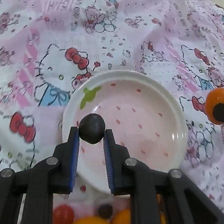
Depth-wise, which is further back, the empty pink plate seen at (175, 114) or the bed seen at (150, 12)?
the bed

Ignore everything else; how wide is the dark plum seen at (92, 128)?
around 2 cm

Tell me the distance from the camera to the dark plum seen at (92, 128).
around 12 cm

